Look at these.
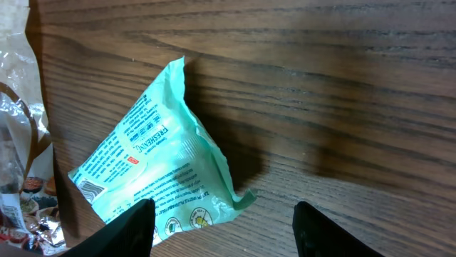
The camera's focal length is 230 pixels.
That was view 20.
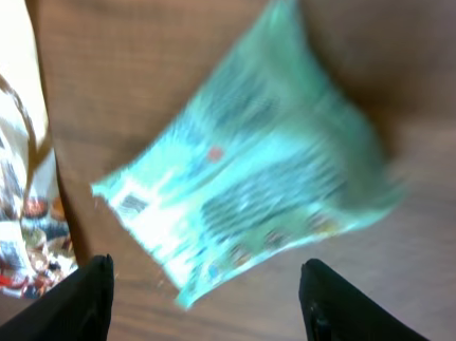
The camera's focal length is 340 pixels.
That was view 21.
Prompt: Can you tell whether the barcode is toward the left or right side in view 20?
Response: left

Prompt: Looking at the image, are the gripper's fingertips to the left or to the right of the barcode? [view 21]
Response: right

